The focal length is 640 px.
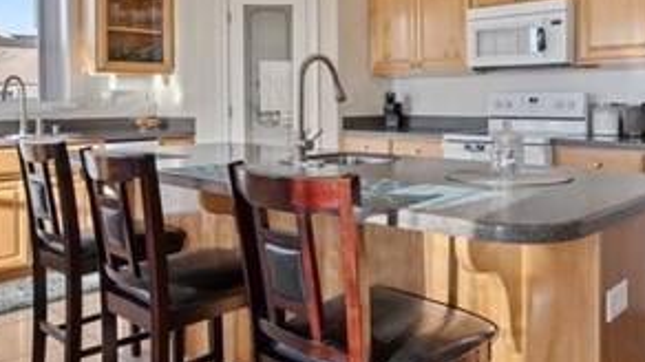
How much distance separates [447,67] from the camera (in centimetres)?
457

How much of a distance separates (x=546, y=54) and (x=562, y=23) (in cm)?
21

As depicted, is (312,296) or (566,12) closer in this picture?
(312,296)

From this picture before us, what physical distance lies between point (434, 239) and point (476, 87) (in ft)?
10.5

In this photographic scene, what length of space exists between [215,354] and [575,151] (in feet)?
7.45

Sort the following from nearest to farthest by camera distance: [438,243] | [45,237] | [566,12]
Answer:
[438,243] → [45,237] → [566,12]

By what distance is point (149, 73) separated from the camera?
207 inches

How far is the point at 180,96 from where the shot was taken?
17.1 feet

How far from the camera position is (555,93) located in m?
3.98

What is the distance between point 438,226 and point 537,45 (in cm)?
283

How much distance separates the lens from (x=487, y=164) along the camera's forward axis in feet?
7.75

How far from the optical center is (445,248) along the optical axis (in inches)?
69.1

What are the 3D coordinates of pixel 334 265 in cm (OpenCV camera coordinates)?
(5, 26, 207)

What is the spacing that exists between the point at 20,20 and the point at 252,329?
4.21 meters

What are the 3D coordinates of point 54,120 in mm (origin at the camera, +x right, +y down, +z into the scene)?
(-1964, -481, 5067)

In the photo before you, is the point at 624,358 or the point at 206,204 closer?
the point at 624,358

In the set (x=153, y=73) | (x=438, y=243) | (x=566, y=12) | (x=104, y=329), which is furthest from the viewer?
(x=153, y=73)

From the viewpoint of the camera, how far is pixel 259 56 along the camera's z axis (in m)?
4.95

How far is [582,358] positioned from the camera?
4.80 ft

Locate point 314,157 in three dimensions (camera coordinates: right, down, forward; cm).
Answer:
(-2, -11, 273)

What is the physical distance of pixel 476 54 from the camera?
168 inches

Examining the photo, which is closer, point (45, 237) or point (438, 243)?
point (438, 243)

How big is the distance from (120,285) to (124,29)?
3364 mm
